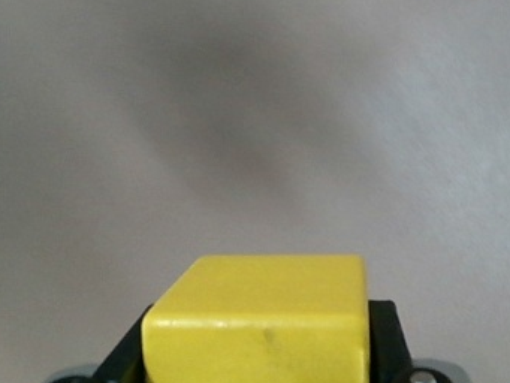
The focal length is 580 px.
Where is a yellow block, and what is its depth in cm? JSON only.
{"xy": [259, 338], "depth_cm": 12.6}
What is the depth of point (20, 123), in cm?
33.9
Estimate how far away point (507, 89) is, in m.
0.311
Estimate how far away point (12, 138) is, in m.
0.340
